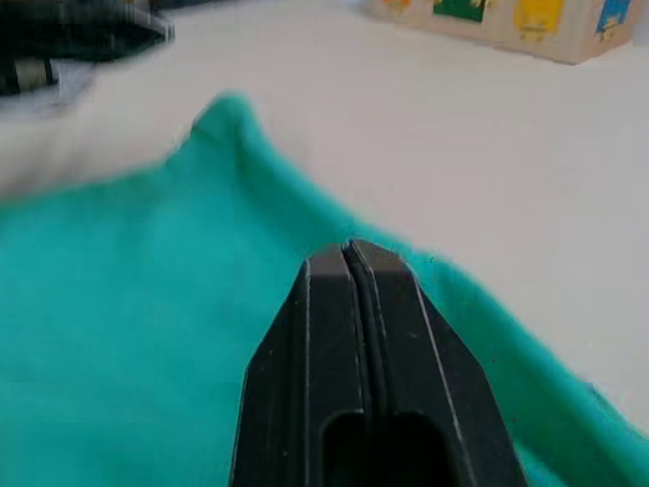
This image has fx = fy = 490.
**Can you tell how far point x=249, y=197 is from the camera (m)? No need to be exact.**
Depth: 0.26 m.

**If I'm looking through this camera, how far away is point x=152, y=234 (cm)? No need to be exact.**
The camera is 24 cm from point x=152, y=234.

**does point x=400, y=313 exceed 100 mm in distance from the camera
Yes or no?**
No

